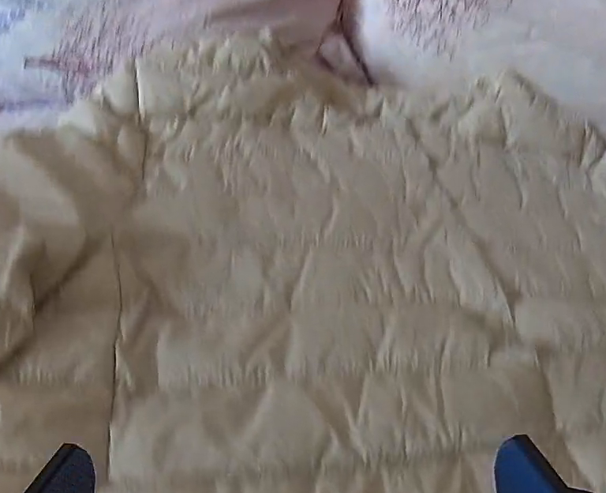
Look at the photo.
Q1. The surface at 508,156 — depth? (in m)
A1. 0.379 m

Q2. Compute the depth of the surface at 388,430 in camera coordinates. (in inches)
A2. 7.0 in

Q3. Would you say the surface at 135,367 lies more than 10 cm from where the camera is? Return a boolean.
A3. true

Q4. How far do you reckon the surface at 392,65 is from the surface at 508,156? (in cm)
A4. 14.6 cm

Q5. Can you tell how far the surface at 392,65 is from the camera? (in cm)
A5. 44.7 cm

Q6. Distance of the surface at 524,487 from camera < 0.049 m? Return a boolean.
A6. false

